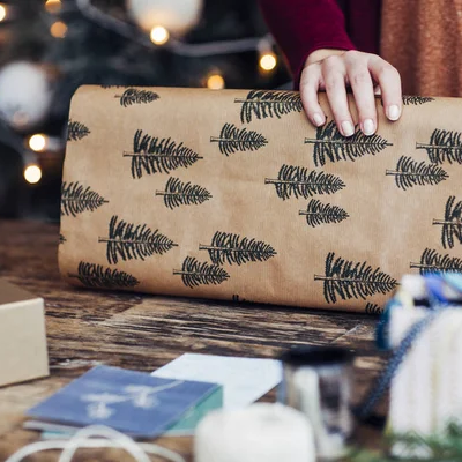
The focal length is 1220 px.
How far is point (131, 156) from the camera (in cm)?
113.8
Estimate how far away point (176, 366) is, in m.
0.943
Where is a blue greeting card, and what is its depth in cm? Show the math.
Location: (125, 401)
Endpoints: (28, 412), (220, 396)
Size in the image = √((220 − 28)² + (412 − 396)²) = 193 px
Physical size ≈ 13.4 cm
Depth = focal length × physical size ÷ size in the image = 1220 × 13.4 ÷ 193 = 84.7 cm
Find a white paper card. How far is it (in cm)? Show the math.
Location: (228, 375)
Endpoints: (153, 372), (278, 382)
Size in the image = √((278 − 153)² + (382 − 372)²) = 125 px
Physical size ≈ 9.6 cm
Depth = focal length × physical size ÷ size in the image = 1220 × 9.6 ÷ 125 = 93.7 cm
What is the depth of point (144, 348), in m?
0.989
